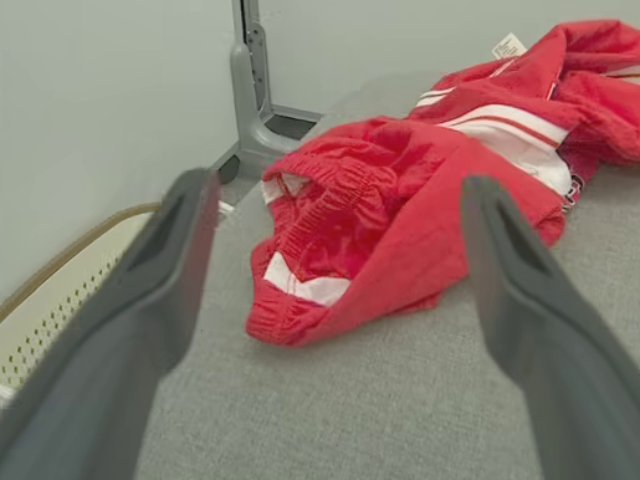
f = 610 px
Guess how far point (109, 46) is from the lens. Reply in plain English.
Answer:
Seen from the camera, point (109, 46) lies at a depth of 690 millimetres.
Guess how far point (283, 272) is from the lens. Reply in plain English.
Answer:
Seen from the camera, point (283, 272) lies at a depth of 319 millimetres.
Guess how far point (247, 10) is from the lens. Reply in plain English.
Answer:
Seen from the camera, point (247, 10) lies at a depth of 991 millimetres.
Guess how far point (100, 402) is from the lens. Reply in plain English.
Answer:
Seen from the camera, point (100, 402) lies at a depth of 69 millimetres.
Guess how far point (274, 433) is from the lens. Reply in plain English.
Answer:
Seen from the camera, point (274, 433) lies at a depth of 291 millimetres.
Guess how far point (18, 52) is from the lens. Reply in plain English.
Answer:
Seen from the camera, point (18, 52) lies at a depth of 574 millimetres.
